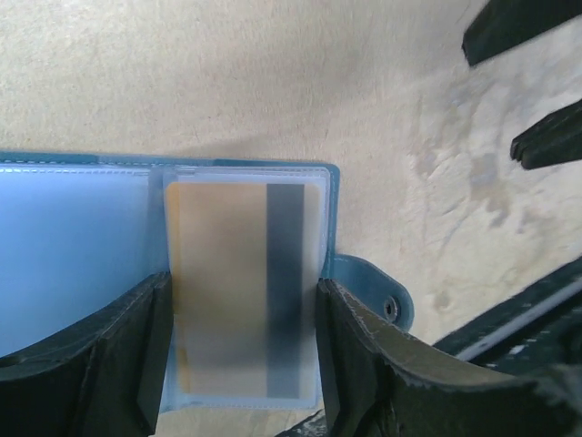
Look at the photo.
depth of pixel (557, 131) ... 0.11m
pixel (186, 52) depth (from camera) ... 0.14m
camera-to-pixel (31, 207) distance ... 0.13m
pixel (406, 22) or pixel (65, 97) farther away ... pixel (406, 22)
